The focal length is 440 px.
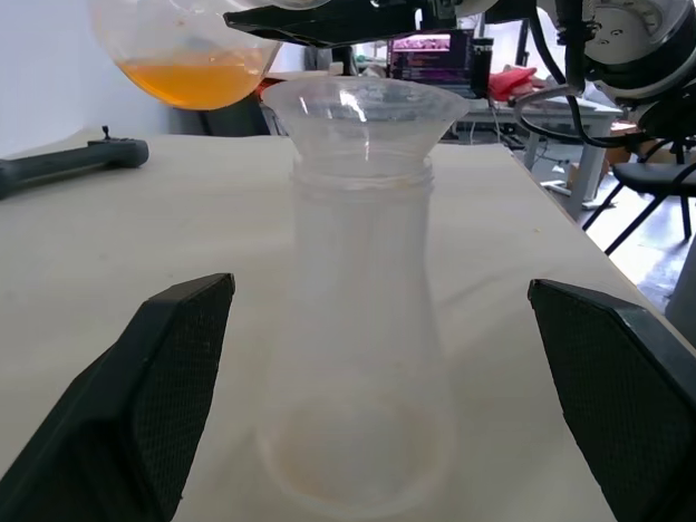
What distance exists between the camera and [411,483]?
17.7cm

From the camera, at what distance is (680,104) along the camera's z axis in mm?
317

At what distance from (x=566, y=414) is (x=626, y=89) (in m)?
0.319

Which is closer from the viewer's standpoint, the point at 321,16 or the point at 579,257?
the point at 321,16

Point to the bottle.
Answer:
(358,363)

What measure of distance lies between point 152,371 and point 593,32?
0.619 feet

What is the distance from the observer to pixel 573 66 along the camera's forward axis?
0.167 m

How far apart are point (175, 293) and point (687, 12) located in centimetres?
34.4

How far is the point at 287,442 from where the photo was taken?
19.4 cm

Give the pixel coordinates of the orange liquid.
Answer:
[195, 81]

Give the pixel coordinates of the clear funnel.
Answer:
(363,112)

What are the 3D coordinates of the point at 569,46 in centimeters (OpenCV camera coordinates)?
(8.2, -8.0, 16.2)

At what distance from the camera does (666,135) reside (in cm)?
33.3

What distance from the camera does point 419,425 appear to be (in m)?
0.204

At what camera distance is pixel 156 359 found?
0.063 metres

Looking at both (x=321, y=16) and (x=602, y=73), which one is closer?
(x=321, y=16)

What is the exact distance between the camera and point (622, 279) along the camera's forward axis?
1.121ft

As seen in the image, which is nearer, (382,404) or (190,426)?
(190,426)

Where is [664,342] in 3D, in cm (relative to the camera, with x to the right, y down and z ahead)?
(4.8, 1.2, 6.6)
